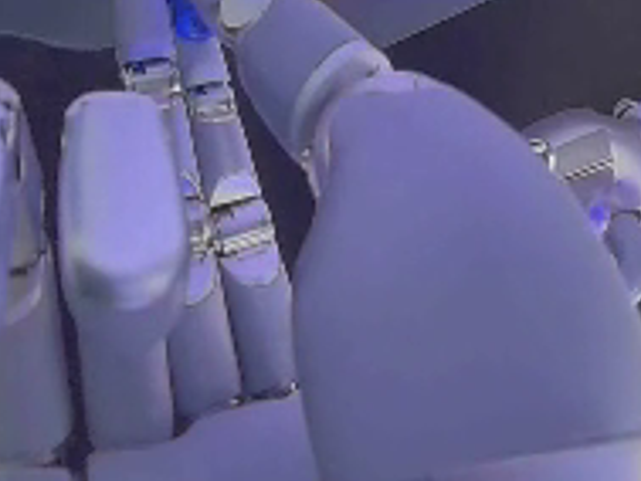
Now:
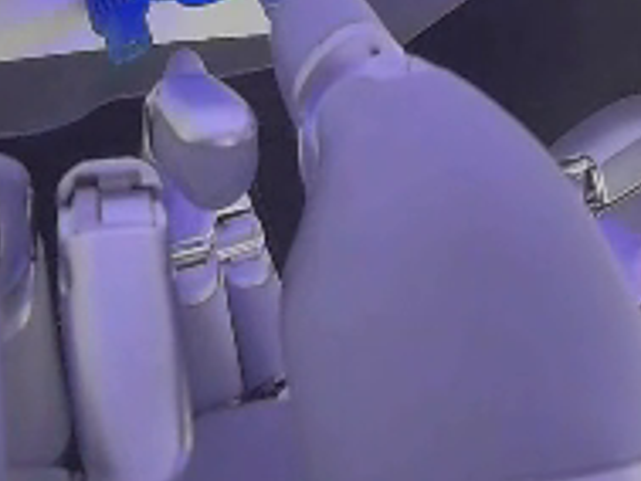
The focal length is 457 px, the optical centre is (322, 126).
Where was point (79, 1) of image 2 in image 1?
out of view
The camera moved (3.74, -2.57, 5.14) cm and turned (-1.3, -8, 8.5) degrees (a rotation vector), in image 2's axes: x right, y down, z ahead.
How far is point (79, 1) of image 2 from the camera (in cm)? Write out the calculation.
Same point in image 1: out of view, so can't triangulate
Depth ≈ 14.3 cm
